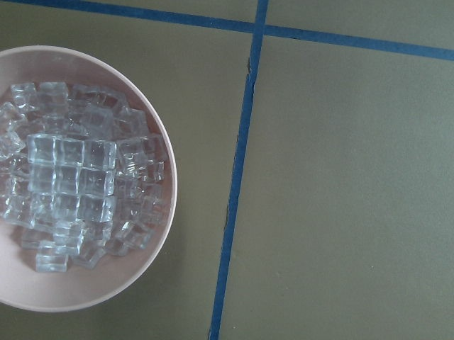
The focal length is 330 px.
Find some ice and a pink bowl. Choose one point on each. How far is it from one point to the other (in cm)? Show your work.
Ice: pixel (50, 261), depth ~ 29.4 cm
Pink bowl: pixel (78, 288), depth ~ 27.9 cm
Offset in the image plane ~ 3.7 cm
Depth offset = 29.4 - 27.9 = 1.5 cm
Straight-line distance = sqrt(offset in the image plane**2 + depth offset**2) = sqrt(3.7**2 + 1.5**2) = 4.0 cm
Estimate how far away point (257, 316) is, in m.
0.35
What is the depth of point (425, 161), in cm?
33.1
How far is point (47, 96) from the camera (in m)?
0.29
